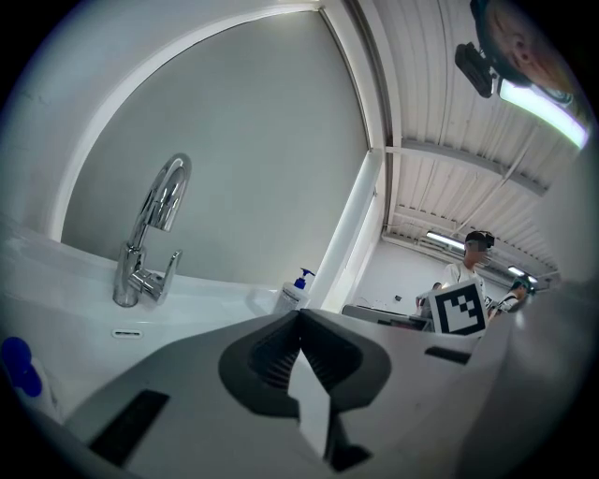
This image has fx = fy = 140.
Tell me how far into the scene pixel (x=182, y=316) sits, measured from the camera. Reply in plain English.
Approximately 0.215 meters.
i need the depth for pixel (x=385, y=214)
Reply in plain English.
It's roughly 3.002 meters from the lens.
Tell me the distance from the viewpoint to pixel (x=320, y=184). Reply in plain English.
Somewhere near 0.905 meters.
